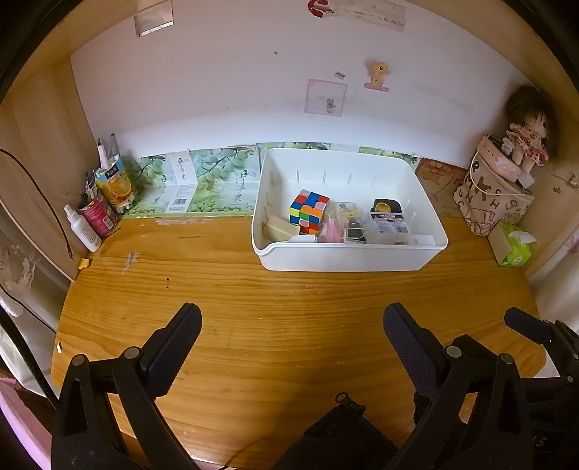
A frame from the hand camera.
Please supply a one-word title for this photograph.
Tabletop
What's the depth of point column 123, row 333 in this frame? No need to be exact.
28 centimeters.
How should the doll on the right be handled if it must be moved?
It should be grasped gently around the body, taking care not to pull its hair.
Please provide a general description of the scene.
A white bin holding a colourful puzzle cube and several other items stands towards the back of a wooden table. Bottles, packets and other household objects are gathered along the left side, while a doll with dark hair is visible on the right. Black gripper parts extend into the lower part of the view.
